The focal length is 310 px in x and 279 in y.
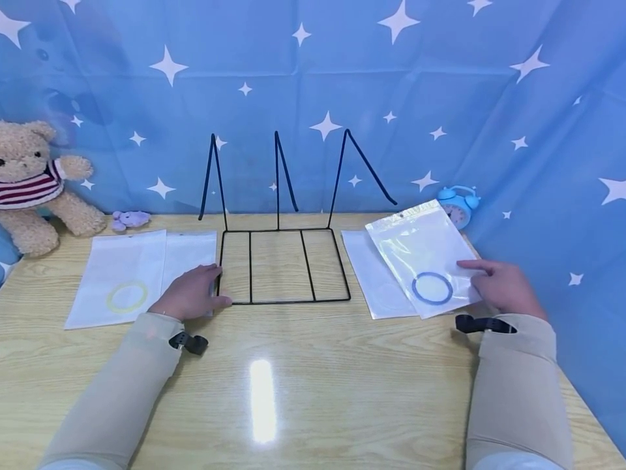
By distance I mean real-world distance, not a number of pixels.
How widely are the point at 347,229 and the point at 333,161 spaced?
17.7cm

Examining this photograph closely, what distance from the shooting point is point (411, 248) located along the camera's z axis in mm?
674

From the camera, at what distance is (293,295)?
1.969ft

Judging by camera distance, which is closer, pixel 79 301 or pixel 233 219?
pixel 79 301

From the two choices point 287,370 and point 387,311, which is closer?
point 287,370

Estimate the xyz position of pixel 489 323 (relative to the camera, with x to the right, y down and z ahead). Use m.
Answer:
(0.269, 0.151, 0.517)

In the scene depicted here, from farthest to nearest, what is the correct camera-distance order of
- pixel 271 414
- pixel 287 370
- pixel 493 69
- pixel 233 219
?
pixel 233 219, pixel 493 69, pixel 287 370, pixel 271 414

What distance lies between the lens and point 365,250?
2.307ft

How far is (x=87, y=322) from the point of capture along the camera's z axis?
492mm

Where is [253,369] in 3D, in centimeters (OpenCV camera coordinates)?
(-9.4, 23.9, 48.5)

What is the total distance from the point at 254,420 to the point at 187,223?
0.471 metres

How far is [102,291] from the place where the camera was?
53.7 cm

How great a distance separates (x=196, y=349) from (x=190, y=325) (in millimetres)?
63

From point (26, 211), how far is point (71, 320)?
0.280 meters

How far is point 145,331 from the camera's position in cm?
40.9

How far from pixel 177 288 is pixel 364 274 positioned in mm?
371

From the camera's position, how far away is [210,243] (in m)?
0.664

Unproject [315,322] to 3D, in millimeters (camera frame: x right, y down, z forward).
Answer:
(5, 176, 567)

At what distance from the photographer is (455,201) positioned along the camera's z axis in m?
0.756

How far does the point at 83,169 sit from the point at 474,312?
858 mm

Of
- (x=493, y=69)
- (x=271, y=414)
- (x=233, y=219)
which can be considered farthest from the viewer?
(x=233, y=219)

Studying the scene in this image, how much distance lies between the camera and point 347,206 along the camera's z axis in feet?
2.524

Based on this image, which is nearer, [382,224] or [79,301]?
[79,301]
